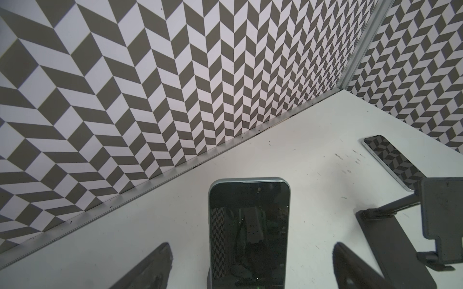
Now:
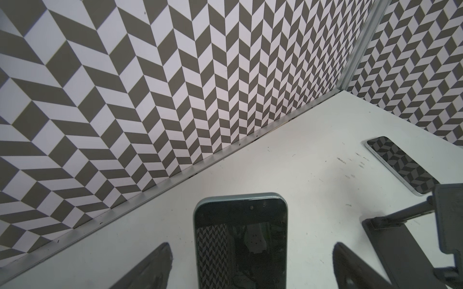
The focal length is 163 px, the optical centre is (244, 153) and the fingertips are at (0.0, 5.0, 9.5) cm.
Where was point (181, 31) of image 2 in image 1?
[193, 27]
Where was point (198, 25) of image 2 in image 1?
[209, 21]
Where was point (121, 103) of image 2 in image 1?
[135, 93]
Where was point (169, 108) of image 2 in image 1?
[178, 100]
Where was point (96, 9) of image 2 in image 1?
[118, 4]
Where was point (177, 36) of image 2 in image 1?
[189, 32]
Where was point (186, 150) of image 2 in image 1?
[192, 141]
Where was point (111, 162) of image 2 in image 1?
[122, 149]
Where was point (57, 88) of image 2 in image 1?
[79, 76]
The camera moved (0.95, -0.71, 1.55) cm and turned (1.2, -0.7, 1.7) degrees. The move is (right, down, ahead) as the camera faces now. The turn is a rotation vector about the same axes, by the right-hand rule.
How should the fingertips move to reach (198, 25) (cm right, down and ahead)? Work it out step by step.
Same point in image 1: (209, 21)
Lens distortion: small
Corrected for the turn = (209, 21) rotated by (-1.2, 0.7, -1.7) degrees = (208, 28)
Disparity in x = 208 - 198 = 10 px
Pixels from centre = 208 - 244 = -36 px
Depth = (focal length · move right - pixels from centre · move ahead) / disparity = (163 · 0.95 - (-36) · 1.55) / 10 = (154.85 - (-55.8)) / 10 = 210.65 / 10 = 21.1 cm
Right of the camera ≈ -6.0 cm
Down from the camera ≈ -15.7 cm
Offset = (right, down, depth) - fingertips = (-6.0, -15.7, 21.1) - (0.0, 5.0, 9.5) = (-6.0, -20.7, 11.6) cm
If I closed now, would that point be between the fingertips? no
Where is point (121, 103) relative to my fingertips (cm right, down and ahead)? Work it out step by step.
Same point in image 1: (135, 93)
Lens distortion: small
Corrected for the turn = (135, 93) rotated by (-1.2, 0.7, -1.7) degrees = (137, 100)
Disparity in x = 137 - 121 = 16 px
Pixels from centre = 137 - 244 = -107 px
Depth = (focal length · move right - pixels from centre · move ahead) / disparity = (163 · 0.95 - (-107) · 1.55) / 16 = (154.85 - (-165.85)) / 16 = 320.7 / 16 = 20.0 cm
Right of the camera ≈ -15.1 cm
Down from the camera ≈ -5.8 cm
Offset = (right, down, depth) - fingertips = (-15.1, -5.8, 20.0) - (0.0, 5.0, 9.5) = (-15.1, -10.8, 10.5) cm
If I closed now, would that point be between the fingertips? no
